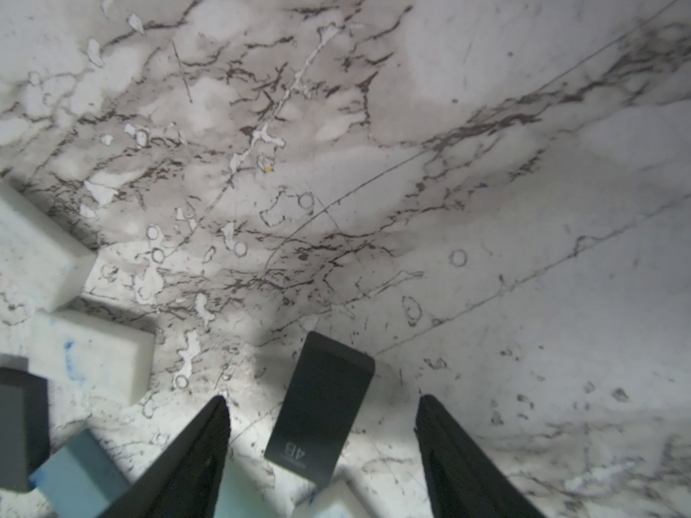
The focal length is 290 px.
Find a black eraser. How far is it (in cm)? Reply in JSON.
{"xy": [318, 408], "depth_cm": 10.0}
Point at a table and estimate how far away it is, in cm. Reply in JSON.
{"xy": [549, 224], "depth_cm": 9.2}
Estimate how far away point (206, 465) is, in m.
0.079
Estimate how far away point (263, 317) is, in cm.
10.8
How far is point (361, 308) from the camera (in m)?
0.103
